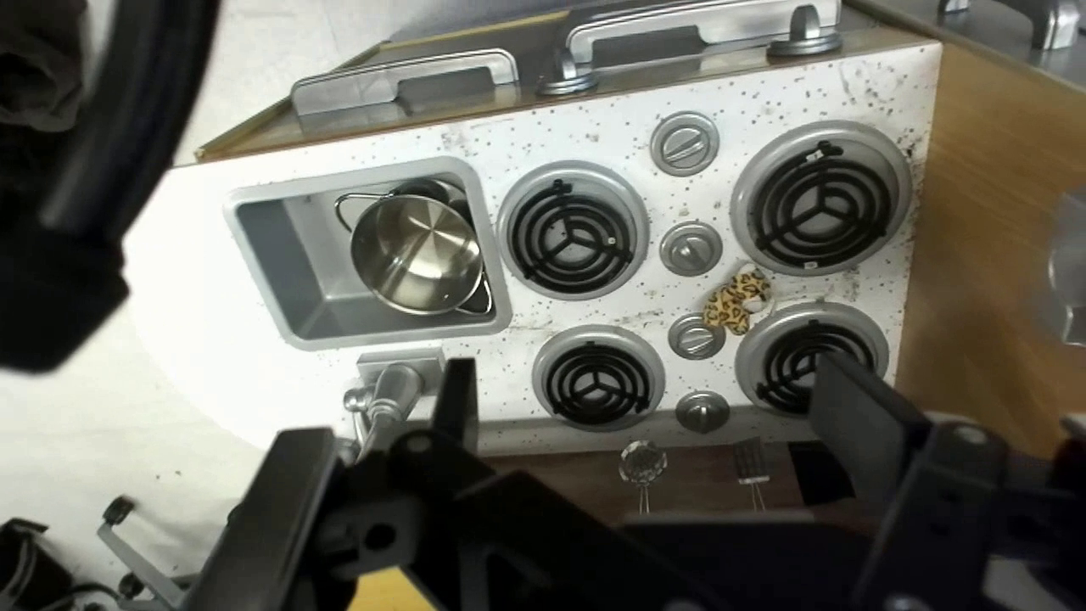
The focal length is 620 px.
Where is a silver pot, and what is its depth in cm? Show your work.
Location: (417, 257)
Edges: (351, 255), (480, 253)
Apparent size = √((480 - 351)² + (255 - 253)²) = 129 px
Actual size ≈ 12.8 cm
Depth = focal length × actual size / apparent size = 620 × 12.8 / 129 = 61.5 cm
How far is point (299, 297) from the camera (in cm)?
64.9
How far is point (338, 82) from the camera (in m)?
0.629
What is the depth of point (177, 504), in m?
1.745
